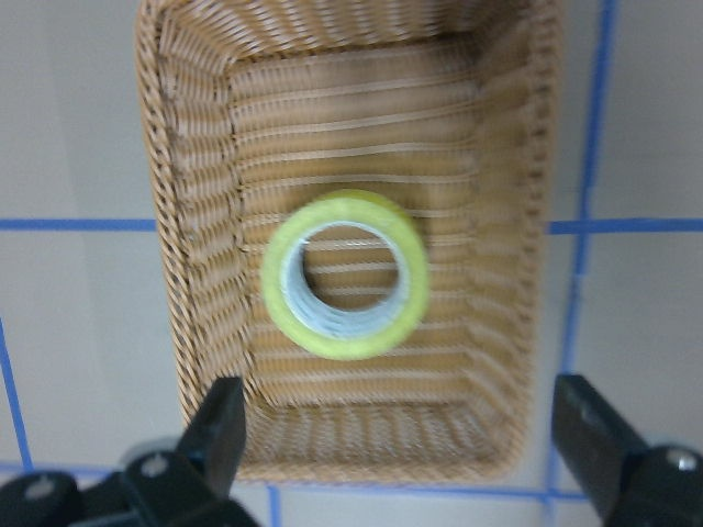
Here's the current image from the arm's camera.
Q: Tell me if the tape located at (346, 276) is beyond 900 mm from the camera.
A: Nope.
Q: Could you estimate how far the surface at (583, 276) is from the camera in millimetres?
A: 388
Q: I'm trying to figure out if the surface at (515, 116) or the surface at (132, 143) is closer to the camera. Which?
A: surface at (515, 116)
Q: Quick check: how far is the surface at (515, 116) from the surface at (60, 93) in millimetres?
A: 332
